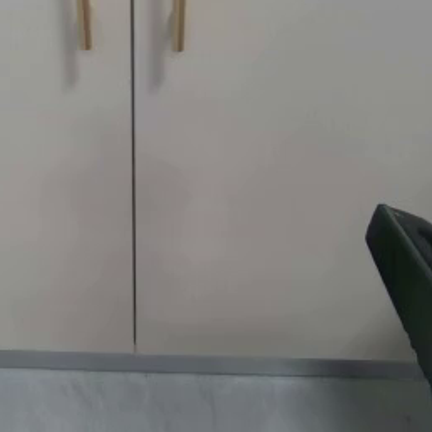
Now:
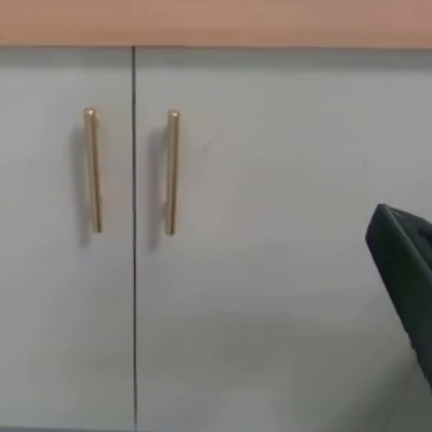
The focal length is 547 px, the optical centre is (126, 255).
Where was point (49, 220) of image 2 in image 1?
[27, 42]
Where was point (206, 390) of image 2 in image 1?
[219, 296]
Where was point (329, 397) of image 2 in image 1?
[363, 304]
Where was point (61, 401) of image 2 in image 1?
[47, 312]
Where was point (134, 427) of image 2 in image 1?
[133, 348]
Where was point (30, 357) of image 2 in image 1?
[9, 249]
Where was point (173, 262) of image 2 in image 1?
[180, 105]
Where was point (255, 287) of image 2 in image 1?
[280, 143]
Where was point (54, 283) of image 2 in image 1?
[35, 140]
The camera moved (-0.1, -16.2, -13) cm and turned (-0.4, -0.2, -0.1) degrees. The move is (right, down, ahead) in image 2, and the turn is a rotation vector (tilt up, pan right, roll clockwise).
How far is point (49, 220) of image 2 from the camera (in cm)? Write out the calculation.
Match in image 1: (27, 42)
Lens distortion: small
Without the rotation = (27, 42) rotated by (0.4, 0.2, 0.1) degrees = (29, 38)
Parallax in y = 38 - 220 = -182 px
Pixels from centre = 38 - 255 = -217 px
Depth = (focal length · move down - pixels from centre · move ahead) / parallax = (547 · (-16.2) - (-217) · (-13)) / (-182) = (-8861.4 - 2821) / (-182) = -11682.4 / (-182) = 64.2 cm
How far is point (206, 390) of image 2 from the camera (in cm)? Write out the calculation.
Match in image 1: (219, 296)
Lens distortion: small
Without the rotation = (219, 296) rotated by (0.4, 0.2, 0.1) degrees = (221, 292)
Parallax in y = 292 - 390 = -98 px
Pixels from centre = 292 - 255 = 37 px
Depth = (focal length · move down - pixels from centre · move ahead) / parallax = (547 · (-16.2) - 37 · (-13)) / (-98) = (-8861.4 - (-481)) / (-98) = -8380.4 / (-98) = 85.5 cm
